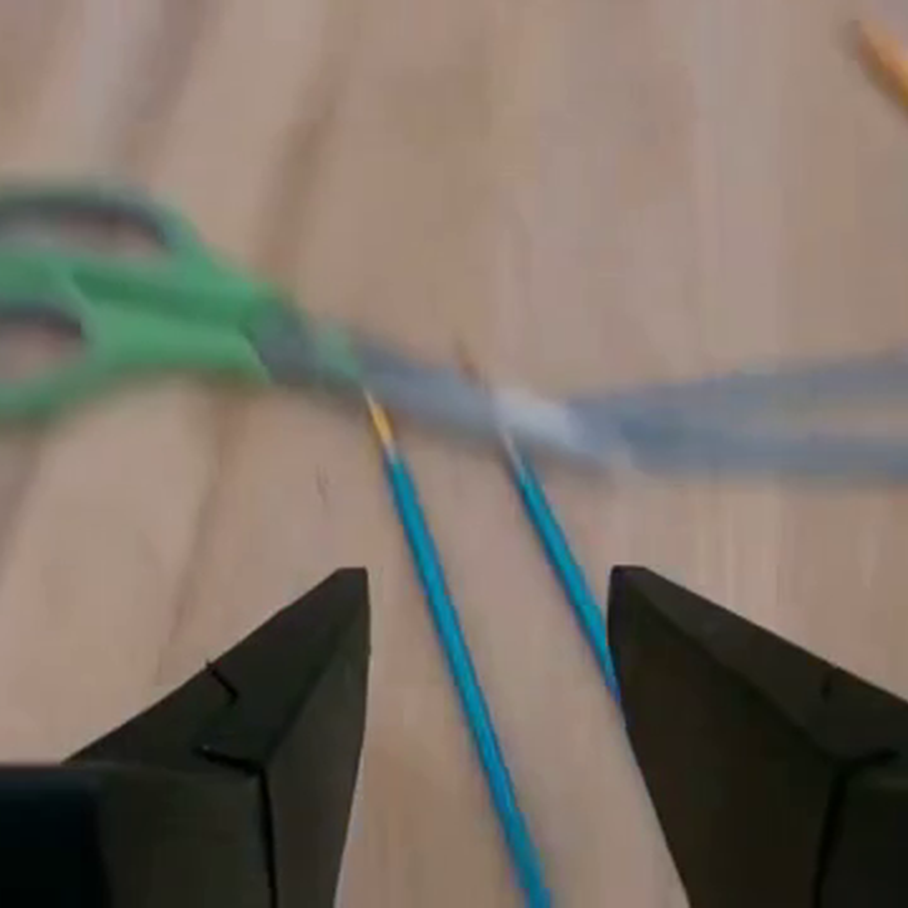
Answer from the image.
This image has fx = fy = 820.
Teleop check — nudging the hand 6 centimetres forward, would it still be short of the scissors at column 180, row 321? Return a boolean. True
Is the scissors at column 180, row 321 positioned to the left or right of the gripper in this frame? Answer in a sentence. In the photo, the scissors at column 180, row 321 is found to the left of the gripper.
